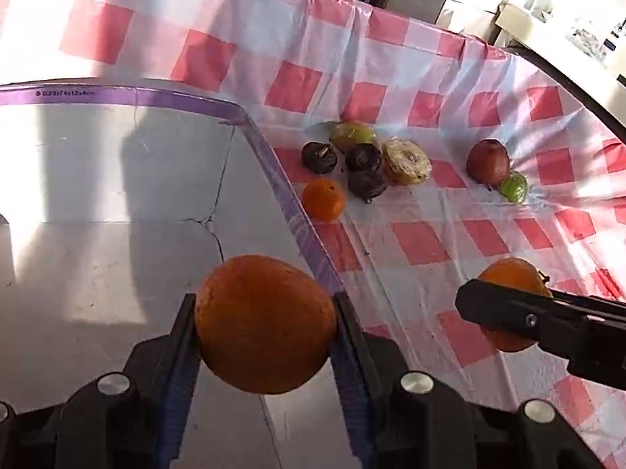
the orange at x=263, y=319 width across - 0.038 metres.
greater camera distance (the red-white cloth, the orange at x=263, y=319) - The red-white cloth.
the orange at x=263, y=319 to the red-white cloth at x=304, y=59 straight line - 0.381 metres.
